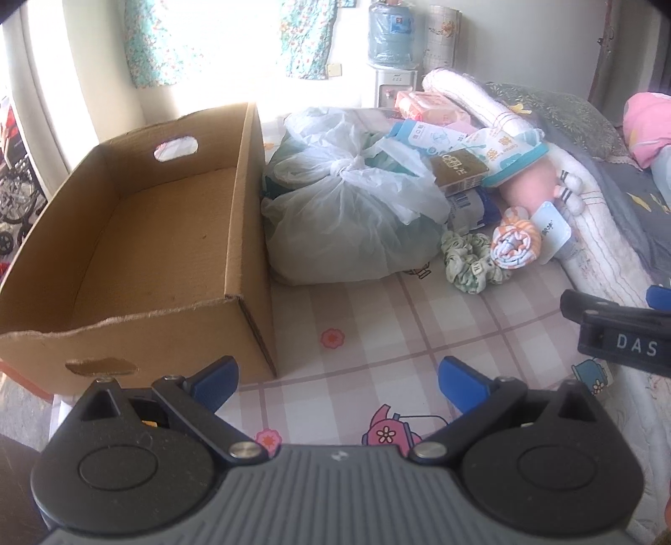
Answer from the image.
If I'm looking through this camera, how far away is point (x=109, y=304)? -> 30.1 cm
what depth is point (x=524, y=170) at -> 33.8 cm
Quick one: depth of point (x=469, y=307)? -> 29.1 cm
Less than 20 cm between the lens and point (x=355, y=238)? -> no
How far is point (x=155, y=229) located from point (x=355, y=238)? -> 29.3 cm
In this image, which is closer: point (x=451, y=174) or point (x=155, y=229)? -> point (x=451, y=174)
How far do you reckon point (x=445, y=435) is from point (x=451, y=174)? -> 32.2 cm
